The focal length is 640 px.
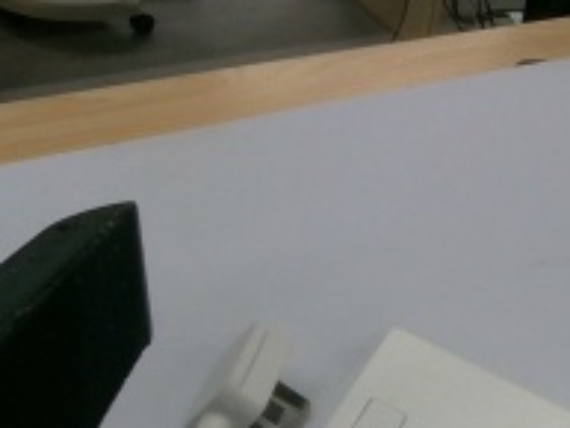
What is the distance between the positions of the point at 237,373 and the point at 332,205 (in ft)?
0.465

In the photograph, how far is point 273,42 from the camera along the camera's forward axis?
175.5cm

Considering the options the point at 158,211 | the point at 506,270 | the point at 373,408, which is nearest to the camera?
the point at 373,408

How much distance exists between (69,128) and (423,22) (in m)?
1.480

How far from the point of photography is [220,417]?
0.217m

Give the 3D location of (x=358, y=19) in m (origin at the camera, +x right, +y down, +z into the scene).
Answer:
(0.223, -0.585, 1.891)

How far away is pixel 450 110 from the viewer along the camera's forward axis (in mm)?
419

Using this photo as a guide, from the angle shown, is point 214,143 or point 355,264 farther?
point 214,143

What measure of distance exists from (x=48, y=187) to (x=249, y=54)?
4.654 feet

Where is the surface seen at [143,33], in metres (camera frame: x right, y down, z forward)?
(-0.375, -0.485, 1.760)

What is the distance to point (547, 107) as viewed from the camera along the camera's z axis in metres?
0.427

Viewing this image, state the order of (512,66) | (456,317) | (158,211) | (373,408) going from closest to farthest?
(373,408) → (456,317) → (158,211) → (512,66)

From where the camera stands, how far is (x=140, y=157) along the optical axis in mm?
367

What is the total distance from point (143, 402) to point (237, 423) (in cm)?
5.1

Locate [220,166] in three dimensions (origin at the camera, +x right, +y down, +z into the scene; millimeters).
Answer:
(-35, -27, 364)

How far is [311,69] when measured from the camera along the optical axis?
48.9 centimetres

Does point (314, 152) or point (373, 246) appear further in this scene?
point (314, 152)

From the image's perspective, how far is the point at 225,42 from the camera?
174.2 centimetres

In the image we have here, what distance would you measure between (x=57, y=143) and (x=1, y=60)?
1368 millimetres

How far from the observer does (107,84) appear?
156.0 cm

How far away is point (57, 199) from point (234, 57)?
1400 mm

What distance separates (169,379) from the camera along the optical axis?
26.0 cm
